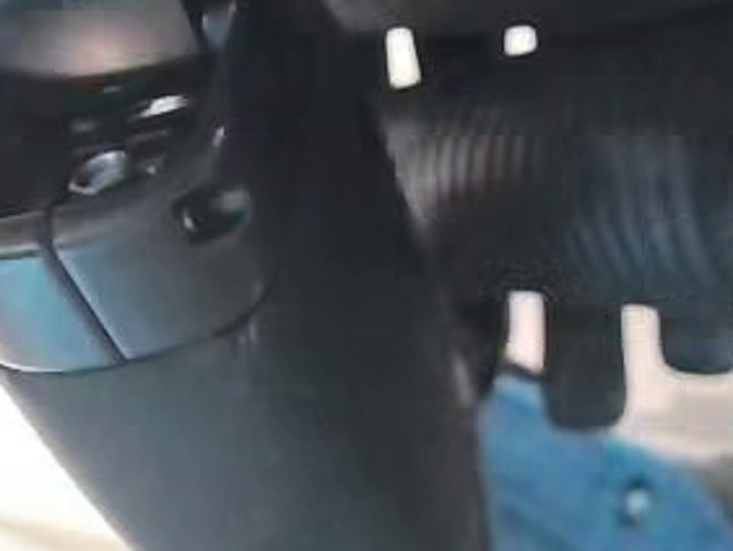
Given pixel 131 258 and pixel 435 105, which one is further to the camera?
pixel 435 105

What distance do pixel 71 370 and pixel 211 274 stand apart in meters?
0.01

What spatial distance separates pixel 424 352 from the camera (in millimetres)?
75

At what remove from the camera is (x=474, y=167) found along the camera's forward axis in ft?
0.25

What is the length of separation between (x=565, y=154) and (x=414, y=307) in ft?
0.07

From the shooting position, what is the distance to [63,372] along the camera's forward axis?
0.212 ft

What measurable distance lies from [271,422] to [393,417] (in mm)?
11

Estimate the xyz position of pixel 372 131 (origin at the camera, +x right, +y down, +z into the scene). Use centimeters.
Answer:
(0.1, -1.3, 7.2)

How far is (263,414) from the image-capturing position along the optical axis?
68 mm

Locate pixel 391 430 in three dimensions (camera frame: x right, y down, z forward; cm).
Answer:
(0.2, 1.4, 7.3)

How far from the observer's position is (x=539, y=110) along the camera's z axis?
0.07 meters

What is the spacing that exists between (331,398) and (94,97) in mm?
30

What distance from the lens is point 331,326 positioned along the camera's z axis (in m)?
0.07

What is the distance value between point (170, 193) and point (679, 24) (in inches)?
1.71

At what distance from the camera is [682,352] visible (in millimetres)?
139

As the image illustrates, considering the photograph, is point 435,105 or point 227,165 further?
point 435,105

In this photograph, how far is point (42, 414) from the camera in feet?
0.23

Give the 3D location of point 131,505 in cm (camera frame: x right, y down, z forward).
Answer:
(-2.1, 2.1, 7.4)

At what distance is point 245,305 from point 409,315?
0.02 m

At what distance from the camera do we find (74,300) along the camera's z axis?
6.0 cm
